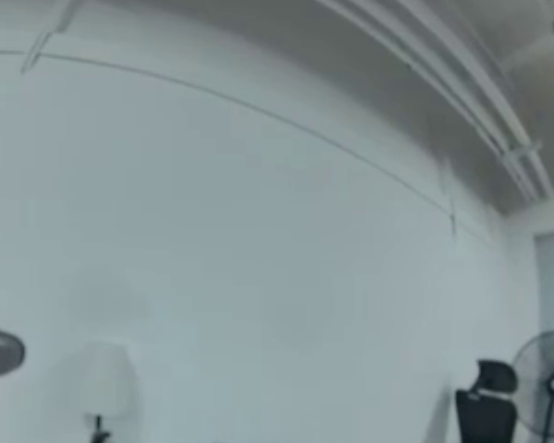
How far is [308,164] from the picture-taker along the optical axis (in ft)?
4.463

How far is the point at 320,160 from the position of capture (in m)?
1.412

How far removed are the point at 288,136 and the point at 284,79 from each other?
39.5cm

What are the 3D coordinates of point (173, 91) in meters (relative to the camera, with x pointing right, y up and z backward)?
(-0.389, 0.551, -1.121)

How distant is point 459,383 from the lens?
63.58 inches

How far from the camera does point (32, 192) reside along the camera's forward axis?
27.86 inches

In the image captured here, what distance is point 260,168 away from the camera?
1.200 meters

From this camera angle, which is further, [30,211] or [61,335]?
[30,211]

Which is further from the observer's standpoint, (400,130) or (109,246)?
(400,130)

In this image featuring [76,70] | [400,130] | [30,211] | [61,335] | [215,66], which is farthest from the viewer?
[400,130]

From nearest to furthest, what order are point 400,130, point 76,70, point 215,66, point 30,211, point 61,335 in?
point 61,335
point 30,211
point 76,70
point 215,66
point 400,130

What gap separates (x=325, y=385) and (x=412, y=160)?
5.156ft

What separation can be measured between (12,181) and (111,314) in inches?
21.86

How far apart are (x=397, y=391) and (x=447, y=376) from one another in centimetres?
57.0

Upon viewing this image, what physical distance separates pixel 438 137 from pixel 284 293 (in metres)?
2.070

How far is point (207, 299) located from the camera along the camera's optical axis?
88.8 cm

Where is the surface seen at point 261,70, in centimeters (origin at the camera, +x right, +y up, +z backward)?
(-5.0, 77.1, -146.3)

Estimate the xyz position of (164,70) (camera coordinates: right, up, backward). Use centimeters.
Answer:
(-43.3, 66.3, -113.9)

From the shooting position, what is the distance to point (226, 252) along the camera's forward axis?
3.235ft

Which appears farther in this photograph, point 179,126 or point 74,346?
point 179,126

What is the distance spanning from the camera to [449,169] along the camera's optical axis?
2263 millimetres

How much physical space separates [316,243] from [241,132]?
554mm

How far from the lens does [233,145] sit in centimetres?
117.0
